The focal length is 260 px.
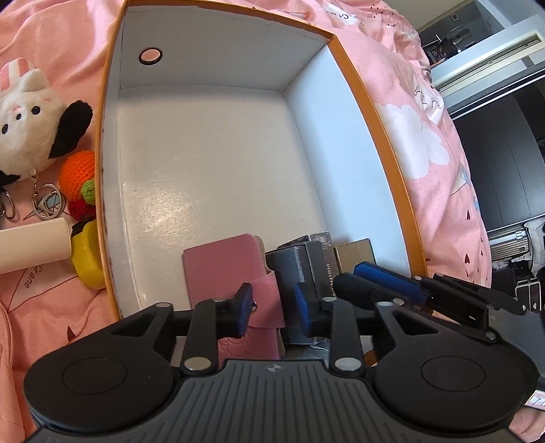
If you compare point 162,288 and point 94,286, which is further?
point 162,288

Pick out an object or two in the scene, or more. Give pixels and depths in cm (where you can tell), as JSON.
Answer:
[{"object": "orange ball", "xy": [77, 174], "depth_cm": 14.5}, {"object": "plush", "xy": [29, 112]}, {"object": "box", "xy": [375, 136], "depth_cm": 21.4}]

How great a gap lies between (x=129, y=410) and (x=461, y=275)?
346mm

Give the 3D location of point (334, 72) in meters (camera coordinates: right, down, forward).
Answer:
(0.065, -0.159, 0.235)

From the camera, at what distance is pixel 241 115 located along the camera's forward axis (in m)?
0.27

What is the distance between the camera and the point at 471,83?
1.25 metres

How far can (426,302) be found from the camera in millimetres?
152

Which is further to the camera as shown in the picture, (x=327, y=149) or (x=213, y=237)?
(x=327, y=149)

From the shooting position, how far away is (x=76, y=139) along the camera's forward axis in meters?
0.14

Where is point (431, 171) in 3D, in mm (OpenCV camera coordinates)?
(190, -61, 261)

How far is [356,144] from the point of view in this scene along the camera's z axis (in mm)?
234

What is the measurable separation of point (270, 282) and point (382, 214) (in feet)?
0.45

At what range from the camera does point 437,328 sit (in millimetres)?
65

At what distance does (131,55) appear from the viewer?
0.573 ft

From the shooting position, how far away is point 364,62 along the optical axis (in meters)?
0.31

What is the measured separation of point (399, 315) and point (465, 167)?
0.75m

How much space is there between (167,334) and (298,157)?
0.26 meters

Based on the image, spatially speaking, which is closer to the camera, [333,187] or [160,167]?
[160,167]
